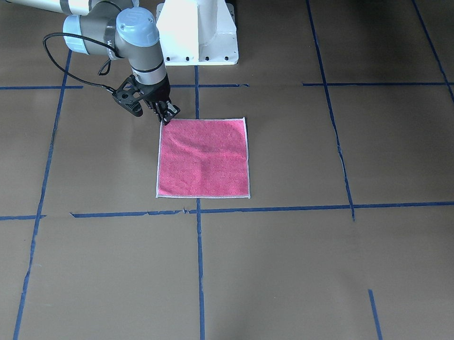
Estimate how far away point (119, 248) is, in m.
0.788
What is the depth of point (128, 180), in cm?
86.3
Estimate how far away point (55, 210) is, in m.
0.820
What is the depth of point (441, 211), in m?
0.865
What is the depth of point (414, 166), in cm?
91.9
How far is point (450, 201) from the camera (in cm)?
87.8
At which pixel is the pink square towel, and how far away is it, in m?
(198, 158), 0.890 m
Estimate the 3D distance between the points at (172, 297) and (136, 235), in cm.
17.4
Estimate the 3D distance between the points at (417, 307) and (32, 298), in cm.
88.7
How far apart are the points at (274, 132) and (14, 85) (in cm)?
78.0
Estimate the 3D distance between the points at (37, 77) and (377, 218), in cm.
105.1
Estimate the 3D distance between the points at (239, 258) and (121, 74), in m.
0.653
